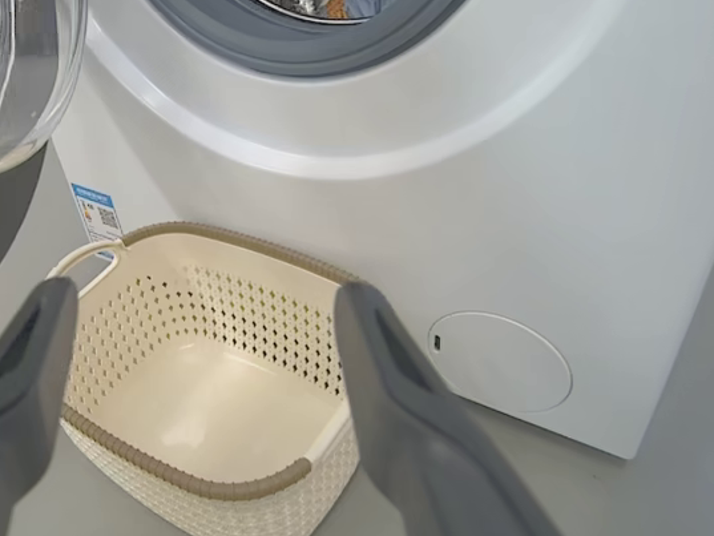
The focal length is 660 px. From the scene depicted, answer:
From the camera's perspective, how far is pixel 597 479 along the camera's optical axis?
0.564m

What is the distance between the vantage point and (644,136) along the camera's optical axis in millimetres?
383

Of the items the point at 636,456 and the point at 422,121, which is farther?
the point at 636,456

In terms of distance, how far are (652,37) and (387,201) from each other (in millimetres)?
194

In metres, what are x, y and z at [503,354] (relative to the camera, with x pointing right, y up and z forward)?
(0.102, -0.061, 0.534)

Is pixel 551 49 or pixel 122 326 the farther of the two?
pixel 122 326

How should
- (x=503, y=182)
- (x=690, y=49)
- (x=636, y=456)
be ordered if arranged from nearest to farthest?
(x=690, y=49)
(x=503, y=182)
(x=636, y=456)

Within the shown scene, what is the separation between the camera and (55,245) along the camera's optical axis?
78.4cm

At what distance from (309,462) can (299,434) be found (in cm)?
19.0

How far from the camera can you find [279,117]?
19.63 inches

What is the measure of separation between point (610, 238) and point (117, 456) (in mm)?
330

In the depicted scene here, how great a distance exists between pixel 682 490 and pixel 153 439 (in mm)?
406

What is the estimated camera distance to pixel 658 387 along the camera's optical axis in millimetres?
494

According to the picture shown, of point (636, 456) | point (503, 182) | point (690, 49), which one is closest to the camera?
point (690, 49)

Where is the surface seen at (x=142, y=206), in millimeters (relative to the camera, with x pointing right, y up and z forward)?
(-209, 59, 627)

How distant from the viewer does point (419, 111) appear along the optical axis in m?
0.445

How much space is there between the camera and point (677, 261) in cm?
42.5

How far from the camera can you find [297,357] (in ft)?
2.011

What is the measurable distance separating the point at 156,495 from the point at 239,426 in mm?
152

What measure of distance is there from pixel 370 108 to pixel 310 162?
0.069m

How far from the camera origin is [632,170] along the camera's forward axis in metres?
0.399

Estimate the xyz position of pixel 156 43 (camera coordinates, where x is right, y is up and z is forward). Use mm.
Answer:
(-158, 182, 500)

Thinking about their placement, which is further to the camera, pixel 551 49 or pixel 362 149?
pixel 362 149
